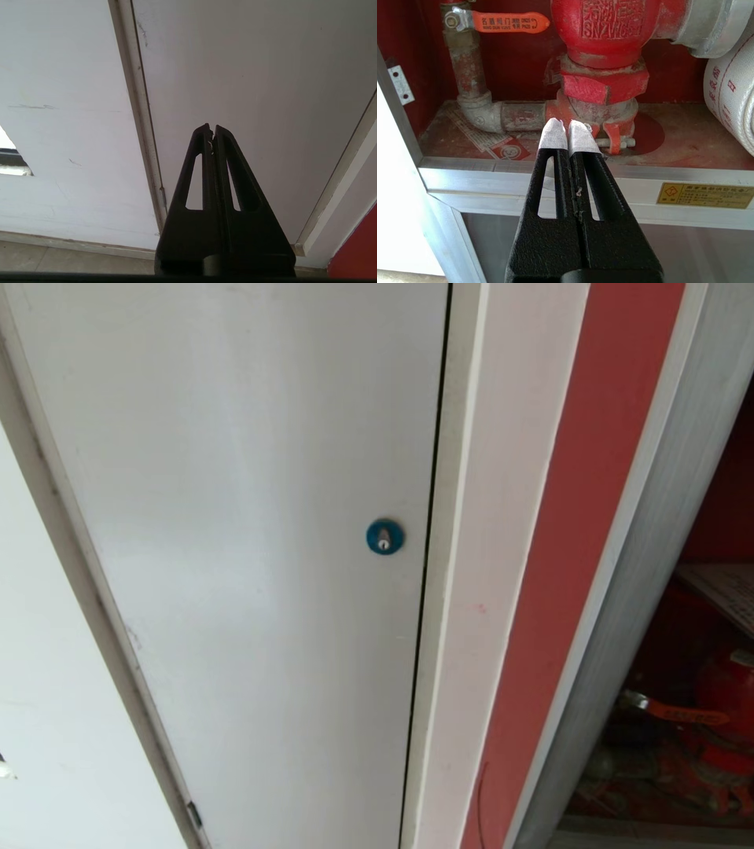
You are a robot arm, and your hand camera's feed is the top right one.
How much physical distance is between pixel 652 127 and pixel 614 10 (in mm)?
190

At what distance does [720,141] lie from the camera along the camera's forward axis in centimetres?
36.5

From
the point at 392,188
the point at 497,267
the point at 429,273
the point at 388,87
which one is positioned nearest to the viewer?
the point at 388,87

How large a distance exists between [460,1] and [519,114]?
5.41 inches

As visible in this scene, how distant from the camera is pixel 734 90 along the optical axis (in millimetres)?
299

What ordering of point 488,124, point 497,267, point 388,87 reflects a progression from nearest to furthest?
1. point 388,87
2. point 488,124
3. point 497,267

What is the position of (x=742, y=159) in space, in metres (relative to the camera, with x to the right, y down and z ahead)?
(0.198, 0.020, 0.339)

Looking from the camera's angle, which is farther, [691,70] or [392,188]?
[392,188]

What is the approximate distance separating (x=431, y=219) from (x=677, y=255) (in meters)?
0.33

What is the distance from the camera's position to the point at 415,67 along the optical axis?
13.75 inches

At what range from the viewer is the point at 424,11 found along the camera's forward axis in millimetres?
366

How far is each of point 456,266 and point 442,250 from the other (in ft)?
0.17

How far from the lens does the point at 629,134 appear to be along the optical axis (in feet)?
1.11

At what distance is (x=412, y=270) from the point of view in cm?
98.7

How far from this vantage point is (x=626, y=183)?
1.016 ft

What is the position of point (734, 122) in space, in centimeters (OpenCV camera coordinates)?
(17.1, -2.0, 30.6)

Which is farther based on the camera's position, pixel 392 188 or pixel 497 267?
pixel 392 188

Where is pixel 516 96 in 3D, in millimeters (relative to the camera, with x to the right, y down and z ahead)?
(-78, -72, 451)

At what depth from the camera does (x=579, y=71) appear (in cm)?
29.2

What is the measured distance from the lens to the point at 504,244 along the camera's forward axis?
40.7 cm

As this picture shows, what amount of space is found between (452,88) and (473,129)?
9.9 centimetres

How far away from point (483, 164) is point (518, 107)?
84mm

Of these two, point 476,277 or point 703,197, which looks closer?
point 703,197
